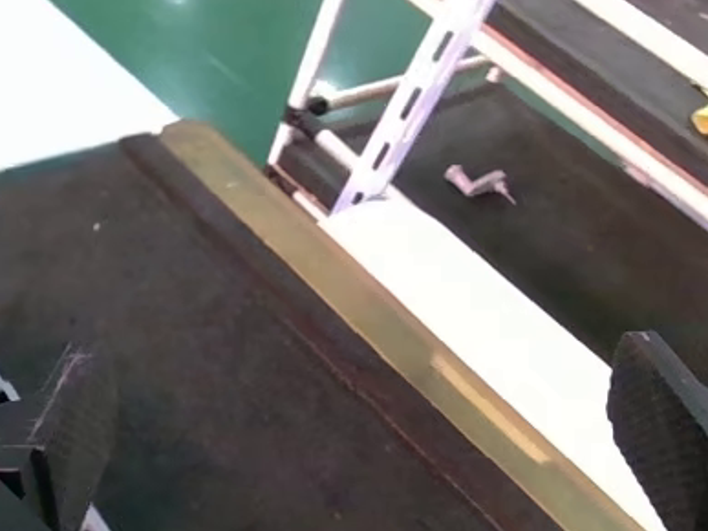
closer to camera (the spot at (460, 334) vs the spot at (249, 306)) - the spot at (249, 306)
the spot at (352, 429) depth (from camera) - 0.379 m
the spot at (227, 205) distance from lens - 0.452 m
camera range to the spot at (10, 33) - 0.710 m
